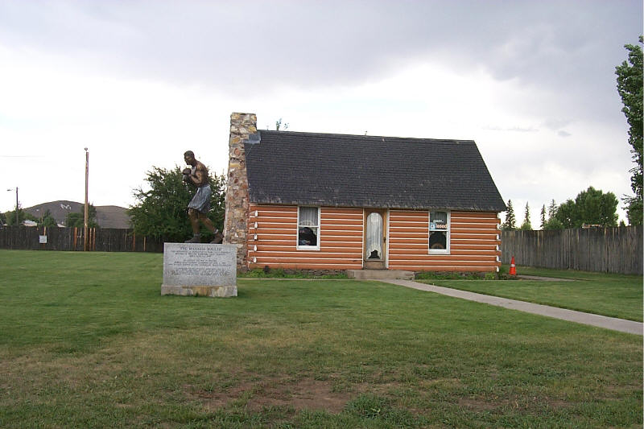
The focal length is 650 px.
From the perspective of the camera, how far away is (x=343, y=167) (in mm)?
24984

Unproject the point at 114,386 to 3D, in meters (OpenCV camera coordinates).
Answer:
(-1.97, 1.64, 6.19)

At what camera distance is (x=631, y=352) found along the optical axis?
26.9 ft

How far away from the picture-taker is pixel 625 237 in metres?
26.0

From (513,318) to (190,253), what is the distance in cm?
750

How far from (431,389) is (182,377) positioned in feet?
8.20

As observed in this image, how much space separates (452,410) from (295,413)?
4.42ft

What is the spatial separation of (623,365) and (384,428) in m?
3.79

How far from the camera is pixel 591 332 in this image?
32.5 feet

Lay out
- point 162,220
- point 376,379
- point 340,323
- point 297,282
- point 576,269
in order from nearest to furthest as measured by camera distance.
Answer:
point 376,379 < point 340,323 < point 297,282 < point 576,269 < point 162,220

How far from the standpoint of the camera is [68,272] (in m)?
22.3

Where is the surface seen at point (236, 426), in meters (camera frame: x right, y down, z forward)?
(-0.67, 1.65, 5.08)

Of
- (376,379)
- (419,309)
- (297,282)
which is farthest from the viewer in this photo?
(297,282)

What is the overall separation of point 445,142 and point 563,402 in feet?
72.3

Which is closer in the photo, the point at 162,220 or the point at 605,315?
the point at 605,315

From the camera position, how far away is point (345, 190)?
2400 centimetres

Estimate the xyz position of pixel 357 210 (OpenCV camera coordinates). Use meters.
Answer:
(1.32, -0.15, 23.97)

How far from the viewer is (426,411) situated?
5.57 m

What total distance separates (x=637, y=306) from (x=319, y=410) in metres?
10.9

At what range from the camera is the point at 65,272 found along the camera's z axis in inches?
874

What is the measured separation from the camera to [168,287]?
15.0 m

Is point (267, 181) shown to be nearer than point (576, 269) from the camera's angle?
Yes

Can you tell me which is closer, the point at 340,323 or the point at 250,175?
the point at 340,323
